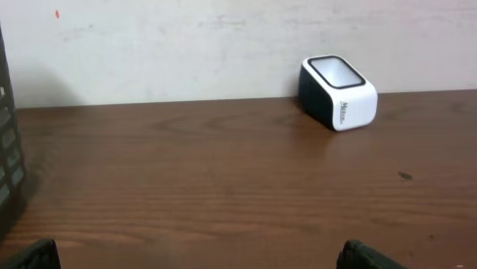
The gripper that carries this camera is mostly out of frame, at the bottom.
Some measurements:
Input: Right or left: which way to slide the gripper toward the scanner located at (338, 91)?
Output: Right, I think.
Input: Still short of the scanner located at (338, 91) after the jaws advance 0.7 metres straight ahead?
Output: no
